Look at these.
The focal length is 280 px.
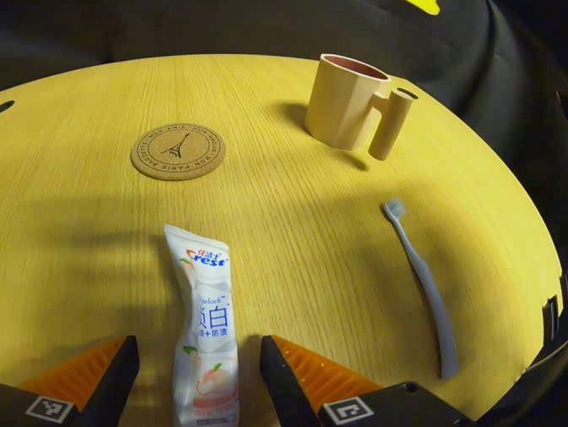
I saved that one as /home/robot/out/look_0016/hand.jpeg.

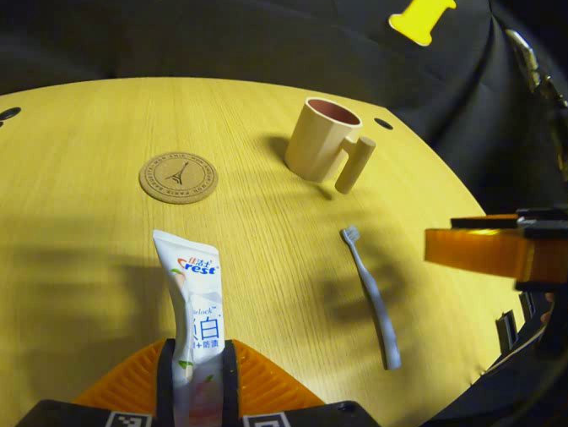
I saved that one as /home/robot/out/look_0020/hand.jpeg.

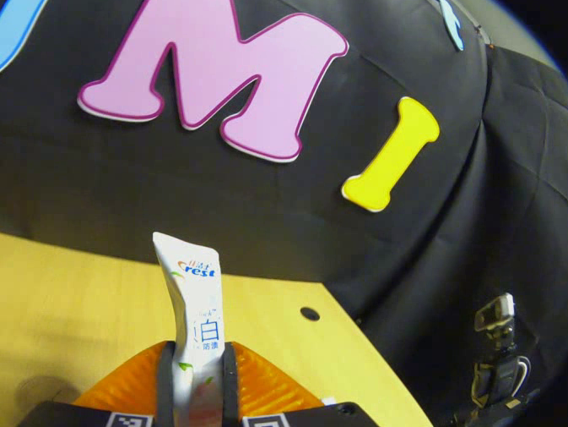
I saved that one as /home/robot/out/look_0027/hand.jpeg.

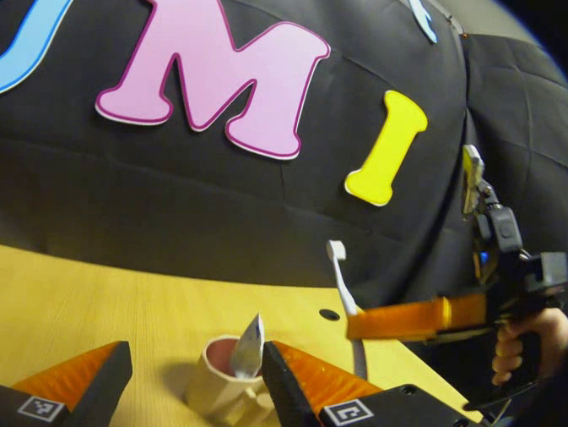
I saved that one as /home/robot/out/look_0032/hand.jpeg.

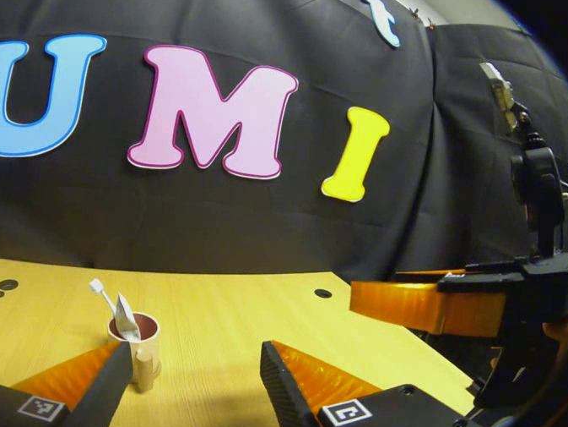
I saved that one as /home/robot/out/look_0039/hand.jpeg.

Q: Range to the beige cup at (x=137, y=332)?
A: It's 28 cm away.
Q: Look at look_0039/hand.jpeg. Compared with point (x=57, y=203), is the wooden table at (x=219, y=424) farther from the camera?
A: No.
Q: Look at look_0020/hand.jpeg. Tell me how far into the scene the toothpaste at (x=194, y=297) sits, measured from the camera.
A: That's 12 cm.
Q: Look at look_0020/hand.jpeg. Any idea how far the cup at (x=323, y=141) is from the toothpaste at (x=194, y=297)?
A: Close to 27 cm.
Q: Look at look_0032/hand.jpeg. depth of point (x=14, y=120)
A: That's 24 cm.
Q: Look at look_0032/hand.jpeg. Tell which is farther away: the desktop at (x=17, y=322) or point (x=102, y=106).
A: My answer is point (x=102, y=106).
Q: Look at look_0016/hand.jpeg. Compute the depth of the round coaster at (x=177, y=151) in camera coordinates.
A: The round coaster at (x=177, y=151) sits about 23 cm away.
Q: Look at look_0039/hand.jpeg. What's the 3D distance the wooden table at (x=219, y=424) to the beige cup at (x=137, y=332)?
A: I'd say 19 cm.
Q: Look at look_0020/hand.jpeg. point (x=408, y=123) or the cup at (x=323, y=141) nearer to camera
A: That would be the cup at (x=323, y=141).
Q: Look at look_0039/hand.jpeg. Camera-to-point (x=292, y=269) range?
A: 80 cm or so.
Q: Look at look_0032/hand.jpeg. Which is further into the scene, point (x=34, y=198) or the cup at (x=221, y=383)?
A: Point (x=34, y=198) is further.
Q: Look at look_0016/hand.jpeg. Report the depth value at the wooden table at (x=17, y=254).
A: Its depth is about 13 cm.
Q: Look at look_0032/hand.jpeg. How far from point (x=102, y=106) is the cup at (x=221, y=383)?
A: I'd say 44 cm.
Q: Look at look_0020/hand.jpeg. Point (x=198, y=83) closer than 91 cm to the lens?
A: Yes.
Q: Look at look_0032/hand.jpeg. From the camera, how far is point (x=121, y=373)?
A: Estimated at 10 cm.
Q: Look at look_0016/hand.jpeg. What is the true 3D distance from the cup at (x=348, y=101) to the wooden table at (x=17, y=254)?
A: I get 34 cm.
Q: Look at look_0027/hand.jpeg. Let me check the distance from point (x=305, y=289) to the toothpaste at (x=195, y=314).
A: Somewhere around 61 cm.
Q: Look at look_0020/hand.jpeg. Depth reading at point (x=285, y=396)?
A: Somewhere near 8 cm.
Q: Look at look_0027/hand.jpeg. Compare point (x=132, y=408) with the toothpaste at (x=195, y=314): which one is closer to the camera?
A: Should be point (x=132, y=408).
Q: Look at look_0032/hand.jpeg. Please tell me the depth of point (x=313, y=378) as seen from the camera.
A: About 10 cm from the camera.
